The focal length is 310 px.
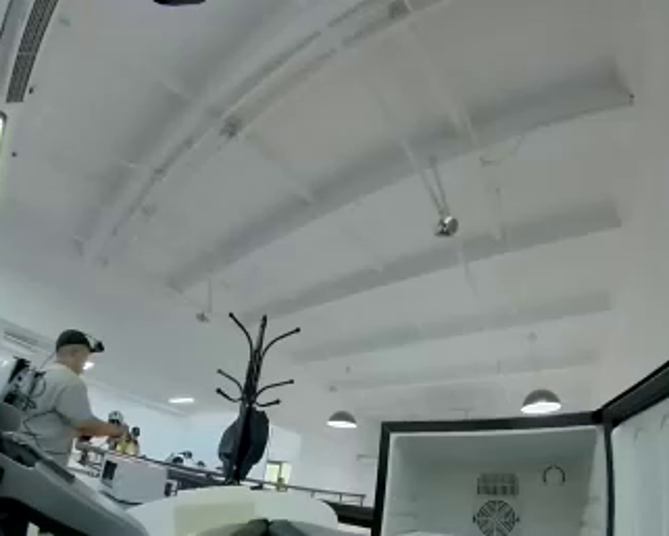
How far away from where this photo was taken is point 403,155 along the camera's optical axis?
3219mm

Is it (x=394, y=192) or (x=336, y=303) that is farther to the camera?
(x=336, y=303)

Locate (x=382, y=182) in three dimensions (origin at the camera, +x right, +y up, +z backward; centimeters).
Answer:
(48.6, 86.2, -334.0)

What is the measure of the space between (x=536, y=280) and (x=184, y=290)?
5018 millimetres

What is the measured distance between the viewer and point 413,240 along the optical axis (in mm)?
3888

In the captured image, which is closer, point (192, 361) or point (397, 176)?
point (397, 176)

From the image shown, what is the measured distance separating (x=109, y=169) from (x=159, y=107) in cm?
100.5

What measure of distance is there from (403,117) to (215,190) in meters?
2.035

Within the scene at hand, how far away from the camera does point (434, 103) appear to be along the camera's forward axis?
9.335ft

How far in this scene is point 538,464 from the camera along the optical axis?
2.053 feet

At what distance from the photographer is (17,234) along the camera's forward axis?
3456mm

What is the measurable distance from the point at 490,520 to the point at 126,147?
392.2 cm

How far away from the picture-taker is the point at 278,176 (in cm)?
337.1

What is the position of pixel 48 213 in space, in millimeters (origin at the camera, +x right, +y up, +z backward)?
(-3706, 1001, -3317)

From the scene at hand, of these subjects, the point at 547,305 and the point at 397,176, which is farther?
the point at 547,305

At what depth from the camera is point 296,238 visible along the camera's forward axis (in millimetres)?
3941

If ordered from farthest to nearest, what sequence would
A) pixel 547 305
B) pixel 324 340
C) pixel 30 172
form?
pixel 324 340 → pixel 547 305 → pixel 30 172

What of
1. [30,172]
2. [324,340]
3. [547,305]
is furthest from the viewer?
[324,340]

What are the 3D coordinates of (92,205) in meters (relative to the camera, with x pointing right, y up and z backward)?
(-2.912, 0.964, -3.339)

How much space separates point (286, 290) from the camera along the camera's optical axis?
4567 mm

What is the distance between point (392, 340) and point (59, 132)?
5.321 meters

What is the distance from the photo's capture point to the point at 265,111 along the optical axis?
8.979 ft

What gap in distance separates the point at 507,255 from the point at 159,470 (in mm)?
4356
